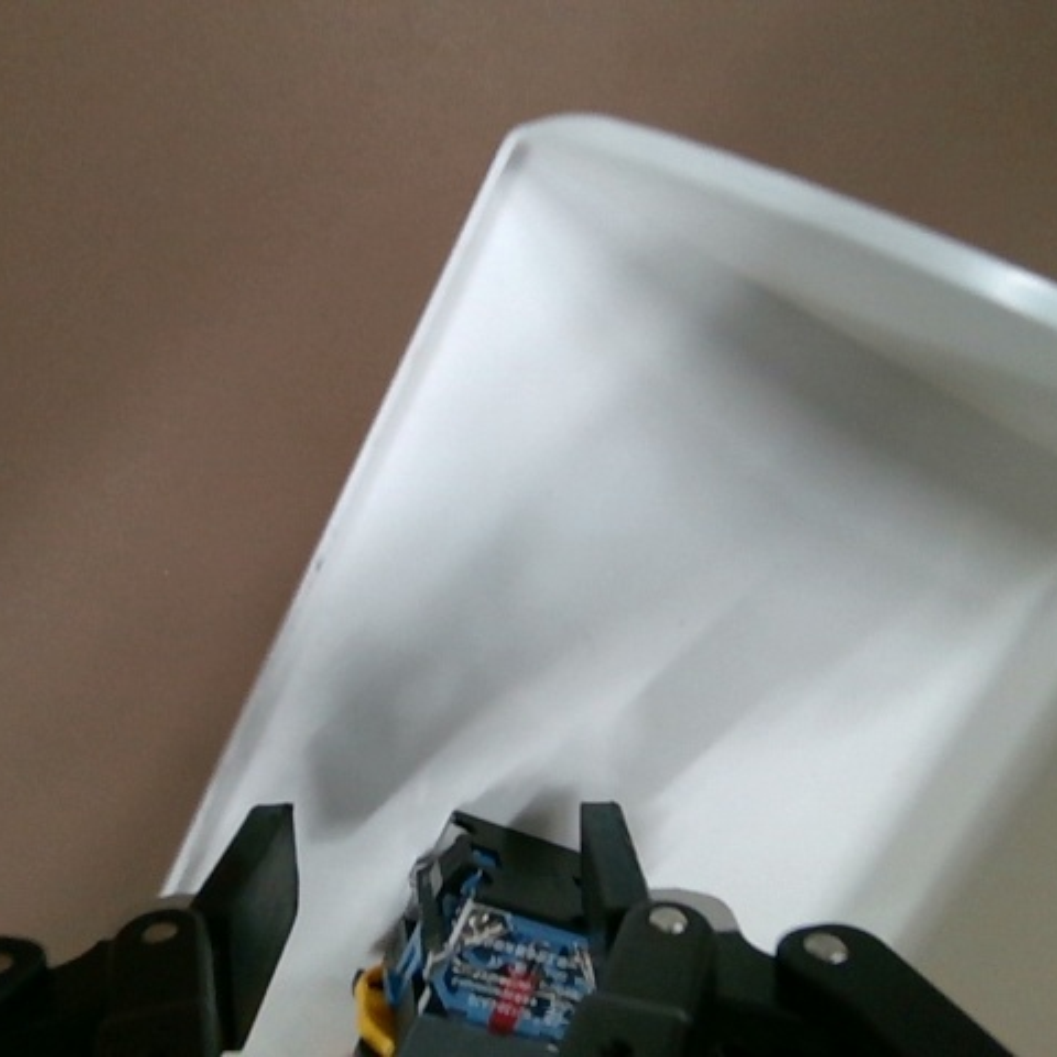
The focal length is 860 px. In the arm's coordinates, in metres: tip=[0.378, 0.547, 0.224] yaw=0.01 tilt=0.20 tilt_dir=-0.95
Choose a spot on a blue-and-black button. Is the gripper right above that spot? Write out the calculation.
Blue-and-black button: pixel (496, 950)
Going straight down, the gripper lands at: (432, 808)
Gap right in the picture ≈ 0.009 m
Gap up in the picture ≈ -0.012 m
Picture right, in the arm's axes = (cos(yaw), sin(yaw)) = (cos(0.01), sin(0.01)) = (1.000, 0.010)
Picture up, in the arm's axes = (-sin(yaw), cos(yaw)) = (-0.010, 1.000)
Move = gap right × picture right + gap up × picture up = 0.009 × (1.000, 0.010) + (-0.012) × (-0.010, 1.000) = (0.009, -0.012) m
Target = tip + move = (0.378, 0.547) + (0.009, -0.012) = (0.387, 0.535) m
Distance to move = √(0.009² + (-0.012)²) = 0.015 m
Lined up (within 0.02 m)? 0.015 < 0.02, so yes
